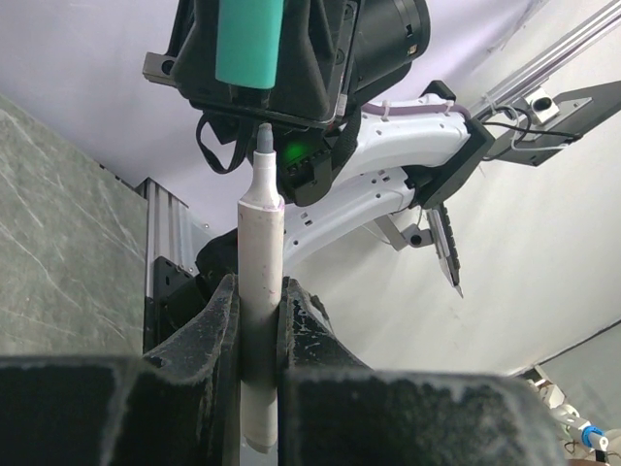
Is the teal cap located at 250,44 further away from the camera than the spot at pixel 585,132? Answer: no
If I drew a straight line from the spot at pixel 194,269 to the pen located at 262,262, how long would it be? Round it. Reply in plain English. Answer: The Euclidean distance from the spot at pixel 194,269 to the pen located at 262,262 measures 56 cm.
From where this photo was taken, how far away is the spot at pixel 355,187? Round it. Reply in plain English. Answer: The distance between the lens and the spot at pixel 355,187 is 48 cm.
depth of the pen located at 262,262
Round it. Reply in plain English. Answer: The pen located at 262,262 has a depth from the camera of 11 cm.
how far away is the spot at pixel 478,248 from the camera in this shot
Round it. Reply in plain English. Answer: The camera sees the spot at pixel 478,248 at a depth of 143 cm.
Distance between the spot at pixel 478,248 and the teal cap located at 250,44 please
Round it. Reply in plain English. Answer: The straight-line distance between the spot at pixel 478,248 and the teal cap located at 250,44 is 147 cm.
